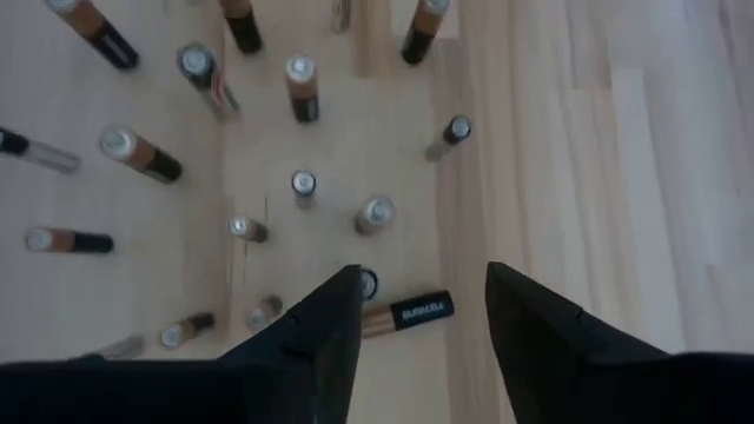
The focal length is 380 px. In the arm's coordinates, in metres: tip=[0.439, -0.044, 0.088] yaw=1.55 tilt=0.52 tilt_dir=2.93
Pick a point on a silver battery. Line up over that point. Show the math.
Silver battery: pixel (375, 216)
Where the gripper would land: (380, 277)
Error right in the picture ~ -0.008 m
Error up in the picture ~ 0.025 m
Picture right, in the arm's axes = (cos(yaw), sin(yaw)) = (cos(1.55), sin(1.55)) = (0.021, 1.000)
Picture up, in the arm's axes = (-sin(yaw), cos(yaw)) = (-1.000, 0.021)
Move = error right * picture right + error up * picture up = -0.008 * (0.021, 1.000) + 0.025 * (-1.000, 0.021) = (-0.025, -0.007) m
Target = tip + move = (0.439, -0.044) + (-0.025, -0.007) = (0.414, -0.051) m
Distance to move = sqrt((-0.025)**2 + (-0.007)**2) = 0.026 m
Lined up already (within 0.02 m)? 0.026 >= 0.02, so no
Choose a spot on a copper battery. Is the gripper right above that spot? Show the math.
Copper battery: pixel (48, 240)
Where the gripper would land: (380, 277)
Error right in the picture ~ -0.132 m
Error up in the picture ~ 0.013 m
Picture right, in the arm's axes = (cos(yaw), sin(yaw)) = (cos(1.55), sin(1.55)) = (0.021, 1.000)
Picture up, in the arm's axes = (-sin(yaw), cos(yaw)) = (-1.000, 0.021)
Move = error right * picture right + error up * picture up = -0.132 * (0.021, 1.000) + 0.013 * (-1.000, 0.021) = (-0.016, -0.132) m
Target = tip + move = (0.439, -0.044) + (-0.016, -0.132) = (0.423, -0.176) m
Distance to move = sqrt((-0.016)**2 + (-0.132)**2) = 0.133 m
Lined up (within 0.02 m)? 0.133 >= 0.02, so no
